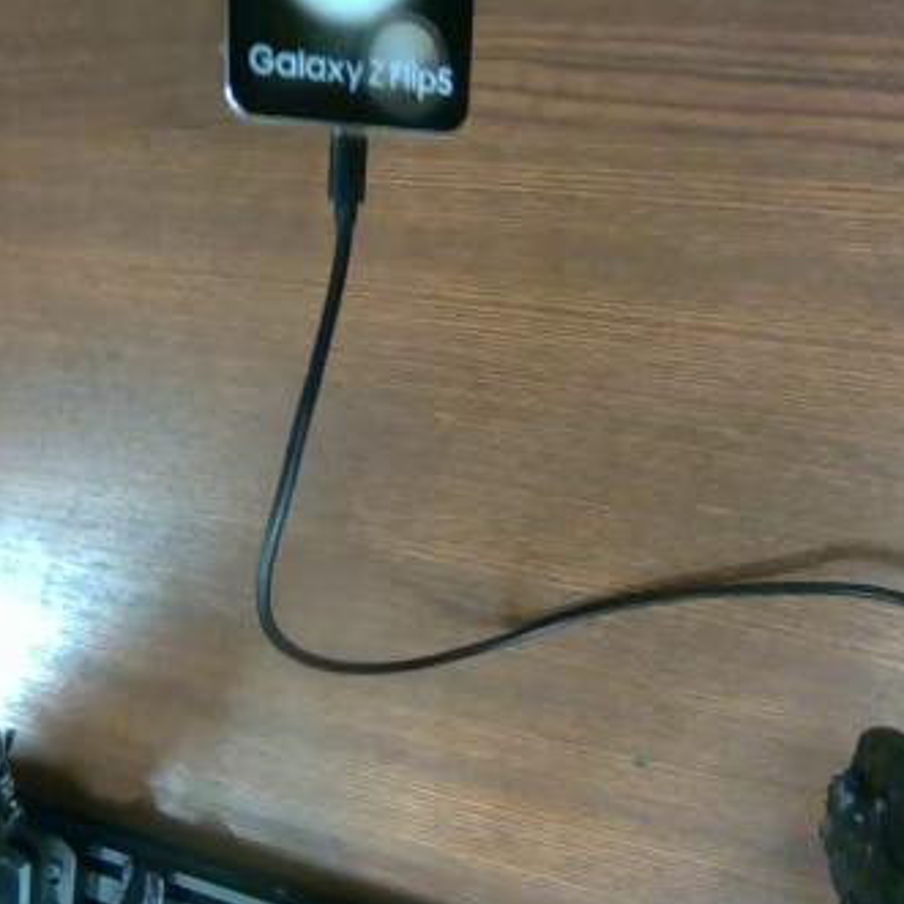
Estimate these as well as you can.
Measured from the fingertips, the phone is 8.3 inches away.
